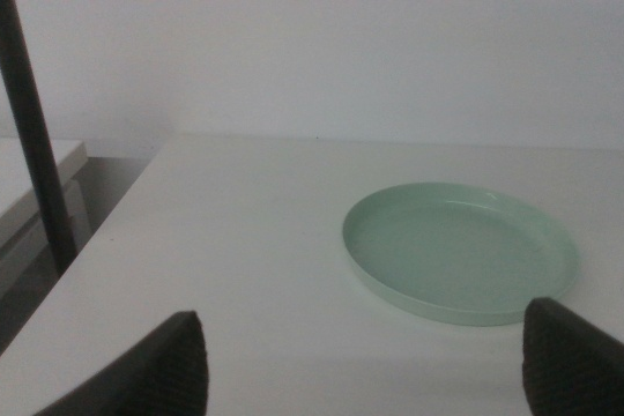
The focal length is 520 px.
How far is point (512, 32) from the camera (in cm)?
56.5
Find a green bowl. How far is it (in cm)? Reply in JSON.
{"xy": [458, 249], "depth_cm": 42.9}
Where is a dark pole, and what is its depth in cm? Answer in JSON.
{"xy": [30, 127], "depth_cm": 36.8}
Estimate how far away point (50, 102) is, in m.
0.604
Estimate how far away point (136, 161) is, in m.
0.641
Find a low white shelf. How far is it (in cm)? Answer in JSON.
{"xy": [17, 197], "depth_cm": 48.2}
